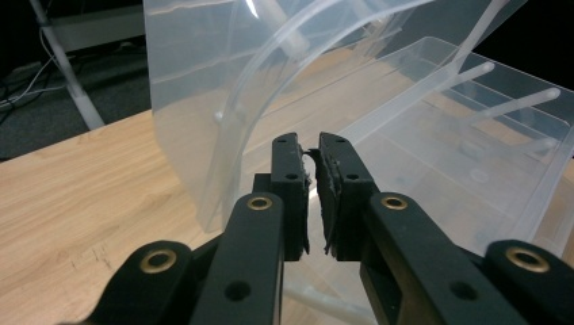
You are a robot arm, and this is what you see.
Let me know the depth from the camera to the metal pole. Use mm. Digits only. 1443
